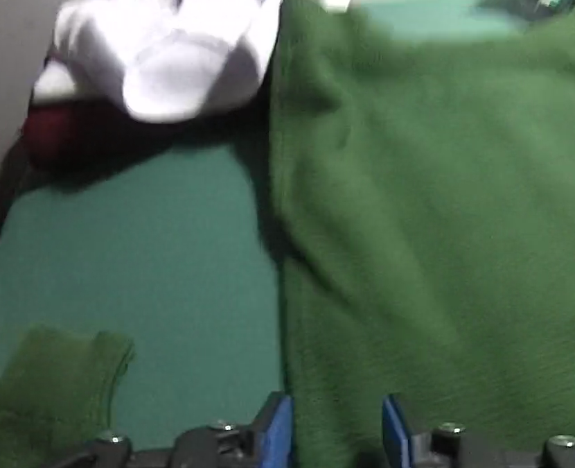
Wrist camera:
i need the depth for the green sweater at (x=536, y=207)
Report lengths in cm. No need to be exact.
Approx. 24 centimetres

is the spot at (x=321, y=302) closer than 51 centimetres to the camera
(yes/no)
Yes

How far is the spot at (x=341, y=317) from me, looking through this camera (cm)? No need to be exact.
Approx. 21 centimetres

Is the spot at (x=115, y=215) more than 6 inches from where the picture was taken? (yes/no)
Yes

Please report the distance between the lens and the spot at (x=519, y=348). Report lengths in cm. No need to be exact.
Approx. 19 centimetres

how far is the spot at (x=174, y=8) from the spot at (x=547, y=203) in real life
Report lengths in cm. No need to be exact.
Approx. 32 centimetres

